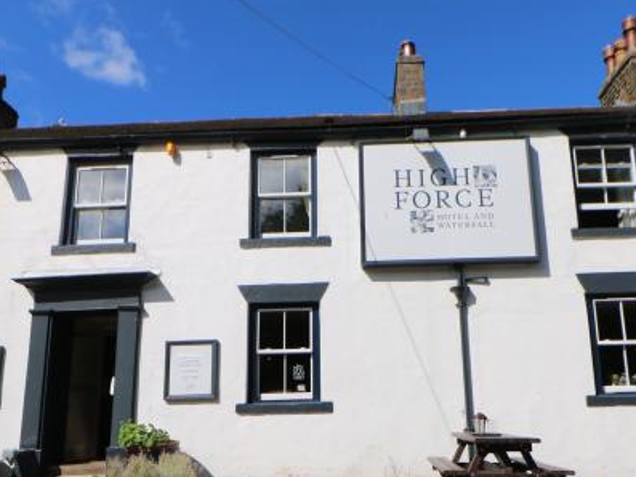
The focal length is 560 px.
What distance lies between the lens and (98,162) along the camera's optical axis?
10.5 metres

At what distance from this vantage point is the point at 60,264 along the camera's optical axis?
32.0ft

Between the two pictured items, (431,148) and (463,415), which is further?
(431,148)

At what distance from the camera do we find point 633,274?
8.86 m

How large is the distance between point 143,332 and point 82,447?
2.99m

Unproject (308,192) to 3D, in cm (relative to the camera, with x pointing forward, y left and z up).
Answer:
(1002, 16, 78)

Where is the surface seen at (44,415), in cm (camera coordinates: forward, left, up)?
(898, 446, -291)

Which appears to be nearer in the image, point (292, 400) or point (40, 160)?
point (292, 400)

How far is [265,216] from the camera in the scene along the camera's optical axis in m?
10.0

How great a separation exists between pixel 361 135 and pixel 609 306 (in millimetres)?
5150

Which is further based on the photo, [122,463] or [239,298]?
[239,298]

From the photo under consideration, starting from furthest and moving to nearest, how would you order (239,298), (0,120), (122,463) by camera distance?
(0,120), (239,298), (122,463)

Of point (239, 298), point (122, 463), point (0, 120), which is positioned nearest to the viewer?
point (122, 463)

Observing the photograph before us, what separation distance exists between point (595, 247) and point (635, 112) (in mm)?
2549

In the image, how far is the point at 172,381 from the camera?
8894mm

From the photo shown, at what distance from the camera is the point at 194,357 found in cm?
899

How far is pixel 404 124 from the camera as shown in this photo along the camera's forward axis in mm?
10148

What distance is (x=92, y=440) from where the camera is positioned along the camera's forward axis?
10.5 m

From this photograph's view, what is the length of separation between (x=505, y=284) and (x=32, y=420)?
801 cm

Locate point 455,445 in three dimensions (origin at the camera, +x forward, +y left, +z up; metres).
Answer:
(8.29, -2.15, -3.23)

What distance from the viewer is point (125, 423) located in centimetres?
843

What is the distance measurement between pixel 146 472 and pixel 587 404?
6641 millimetres

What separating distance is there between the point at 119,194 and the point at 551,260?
25.2 feet
